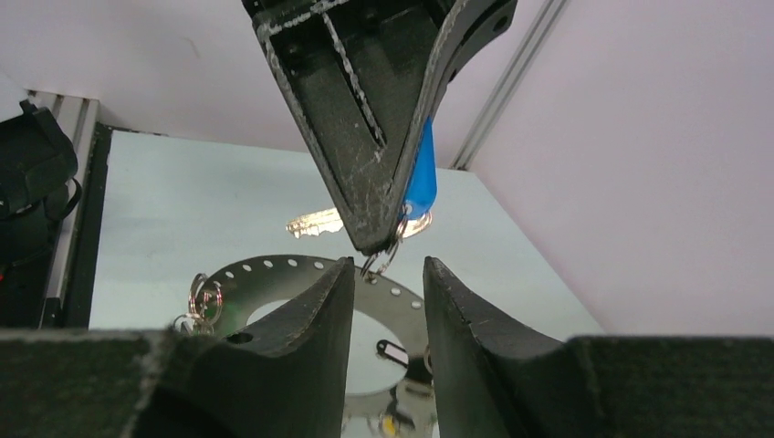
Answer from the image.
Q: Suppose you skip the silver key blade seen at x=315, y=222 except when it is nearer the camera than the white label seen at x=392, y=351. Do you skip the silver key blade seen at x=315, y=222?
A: No
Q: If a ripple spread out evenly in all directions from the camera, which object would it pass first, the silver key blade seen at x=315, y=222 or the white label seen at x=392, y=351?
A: The silver key blade
